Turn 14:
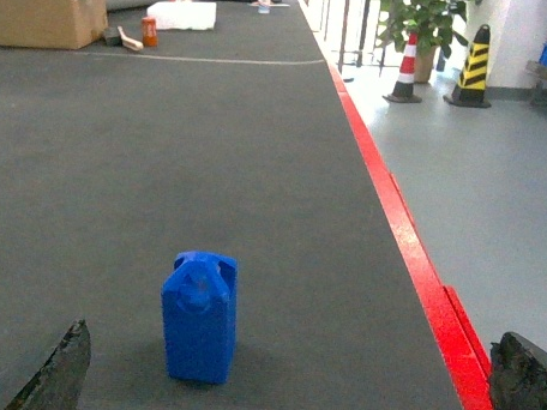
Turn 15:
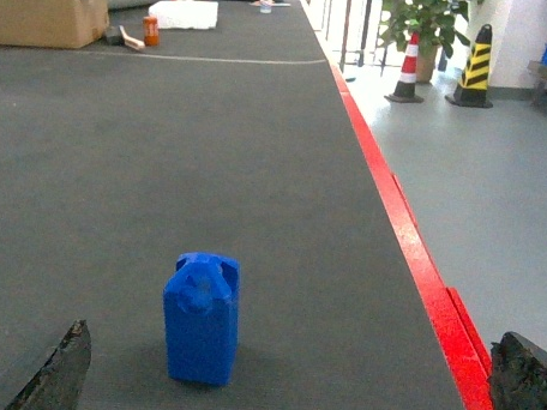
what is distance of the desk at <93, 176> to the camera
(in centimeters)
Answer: 66.5 centimetres
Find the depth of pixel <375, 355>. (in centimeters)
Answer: 38.8 centimetres
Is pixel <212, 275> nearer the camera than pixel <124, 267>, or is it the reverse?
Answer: pixel <212, 275>
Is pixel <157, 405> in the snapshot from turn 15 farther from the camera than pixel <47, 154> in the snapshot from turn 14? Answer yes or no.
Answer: no
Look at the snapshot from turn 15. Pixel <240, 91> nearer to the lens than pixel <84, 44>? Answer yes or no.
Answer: yes
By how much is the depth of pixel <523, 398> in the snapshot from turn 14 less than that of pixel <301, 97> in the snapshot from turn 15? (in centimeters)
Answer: 97.7 centimetres
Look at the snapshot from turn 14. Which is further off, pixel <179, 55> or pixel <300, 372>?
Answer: pixel <179, 55>
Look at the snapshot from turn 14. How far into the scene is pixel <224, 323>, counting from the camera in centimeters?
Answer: 31.3 centimetres
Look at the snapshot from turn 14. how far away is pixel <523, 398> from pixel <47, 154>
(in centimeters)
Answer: 76.3 centimetres
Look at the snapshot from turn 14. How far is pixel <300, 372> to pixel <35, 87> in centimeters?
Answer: 95.0 centimetres
